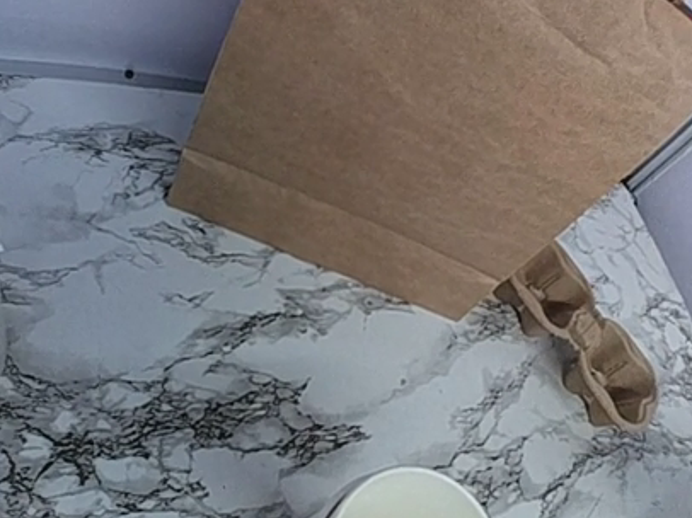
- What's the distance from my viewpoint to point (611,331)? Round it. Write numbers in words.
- fifty-two centimetres
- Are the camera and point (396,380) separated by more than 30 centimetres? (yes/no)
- yes
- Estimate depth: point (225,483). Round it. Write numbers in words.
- thirty-two centimetres
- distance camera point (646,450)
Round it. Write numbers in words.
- fifty-one centimetres
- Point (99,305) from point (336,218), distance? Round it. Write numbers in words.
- seventeen centimetres
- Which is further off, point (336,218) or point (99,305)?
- point (336,218)
